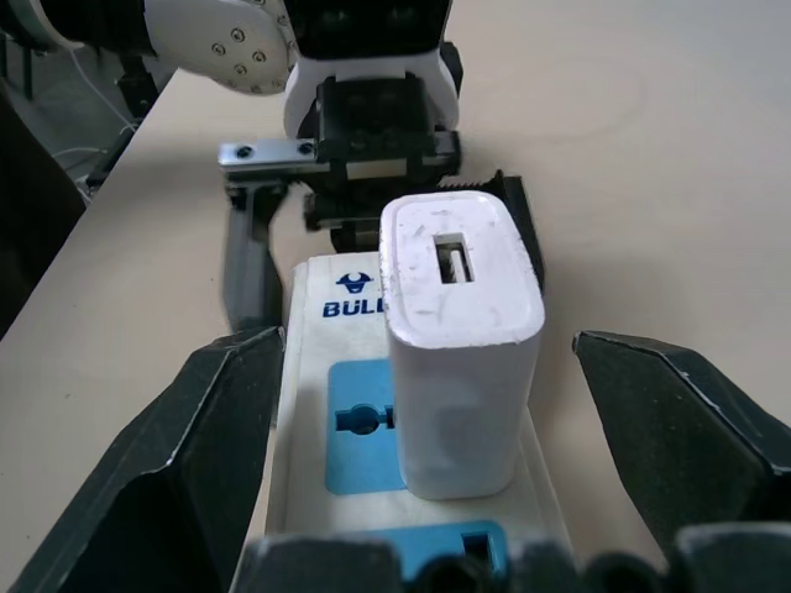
the white charger at (460,335) width, estimated	23 mm.
length (the white charger at (460,335))	58 mm.
